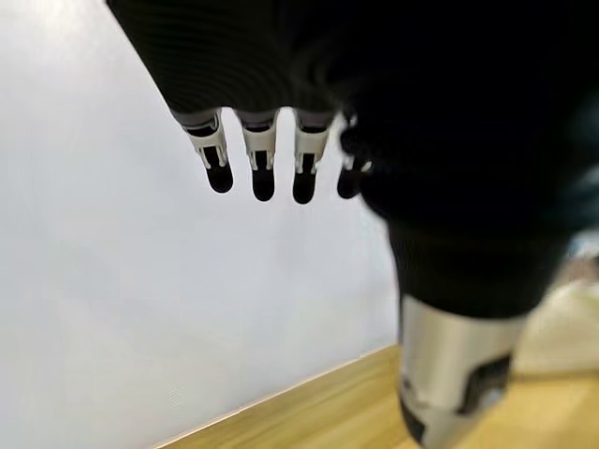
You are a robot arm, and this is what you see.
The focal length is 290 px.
**Question:** Is point [296, 193] nearer than 400 millimetres to the camera or not? True or false?
**Answer:** true

**Question:** Tell me the distance from the viewpoint to point [451, 310].
**Answer:** Approximately 65 millimetres.

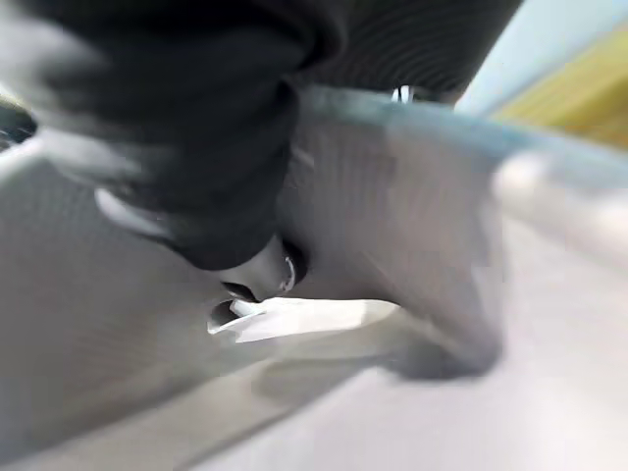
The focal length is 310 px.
**Question:** Is point [415, 229] nearer than 200 millimetres to the camera or not? True or false?
**Answer:** true

**Question:** Tell me the distance from the viewpoint to point [500, 247].
**Answer:** Approximately 62 millimetres.

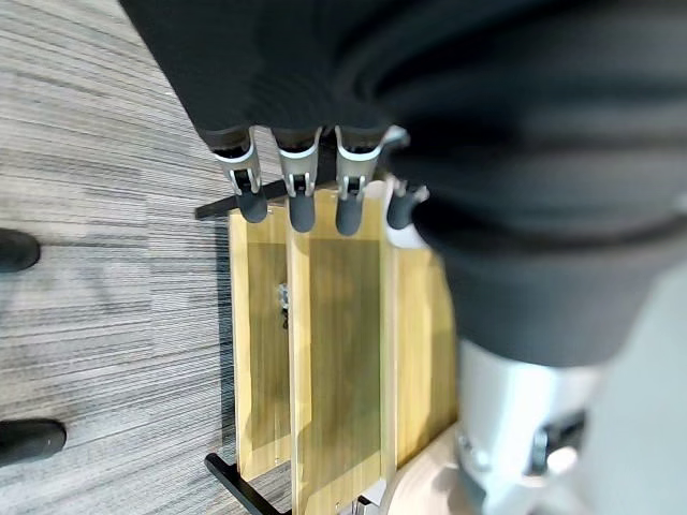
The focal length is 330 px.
**Question:** Is point [10, 348] nearer than 980 millimetres to the camera or not? True or false?
**Answer:** true

**Question:** Tell me the distance from the viewpoint to point [187, 383].
**Answer:** Approximately 692 millimetres.

